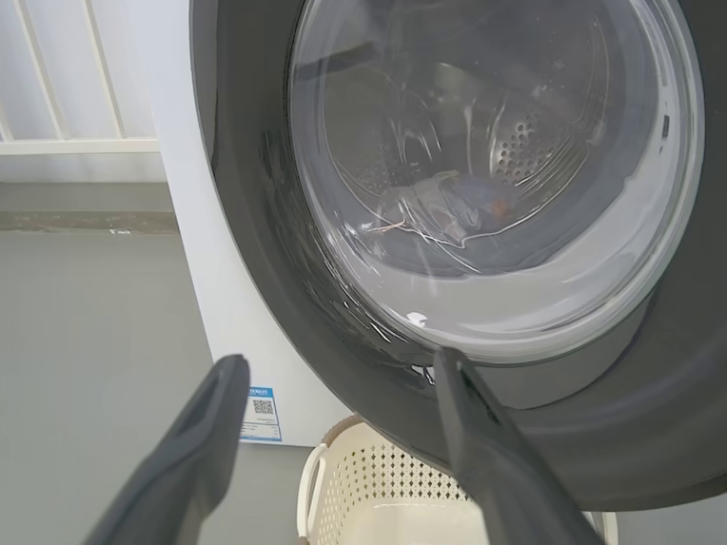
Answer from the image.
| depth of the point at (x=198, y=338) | 83.2 centimetres. |
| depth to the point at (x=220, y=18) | 33.1 centimetres. |
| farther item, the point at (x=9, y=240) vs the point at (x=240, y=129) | The point at (x=9, y=240). |
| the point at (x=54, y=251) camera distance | 111.7 centimetres. |
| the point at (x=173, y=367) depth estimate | 78.3 centimetres. |
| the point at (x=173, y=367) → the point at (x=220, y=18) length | 61.3 centimetres. |
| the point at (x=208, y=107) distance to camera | 36.6 centimetres. |
